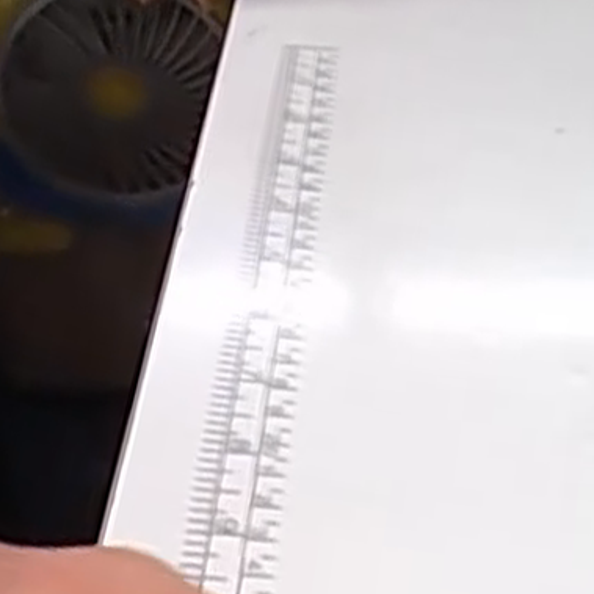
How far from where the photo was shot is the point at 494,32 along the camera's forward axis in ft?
1.655

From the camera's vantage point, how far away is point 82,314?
97.7 centimetres

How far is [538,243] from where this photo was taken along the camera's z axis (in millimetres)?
593

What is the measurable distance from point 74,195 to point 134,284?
0.085 meters

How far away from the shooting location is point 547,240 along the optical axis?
59.1 centimetres

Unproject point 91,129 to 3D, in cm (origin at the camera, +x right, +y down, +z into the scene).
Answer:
(-15.6, -12.8, 90.9)

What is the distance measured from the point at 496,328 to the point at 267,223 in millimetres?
264

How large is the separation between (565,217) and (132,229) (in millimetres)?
428

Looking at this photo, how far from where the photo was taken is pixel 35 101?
907 millimetres

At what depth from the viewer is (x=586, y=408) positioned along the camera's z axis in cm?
64.6

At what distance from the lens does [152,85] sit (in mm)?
863

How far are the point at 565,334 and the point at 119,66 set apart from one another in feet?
1.322

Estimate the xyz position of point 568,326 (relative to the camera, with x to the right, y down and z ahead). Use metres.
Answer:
(0.142, 0.015, 0.620)

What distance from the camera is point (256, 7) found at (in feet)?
1.604

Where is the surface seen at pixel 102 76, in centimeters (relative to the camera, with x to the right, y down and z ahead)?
(-14.2, -16.2, 87.1)

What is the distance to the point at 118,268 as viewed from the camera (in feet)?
3.102
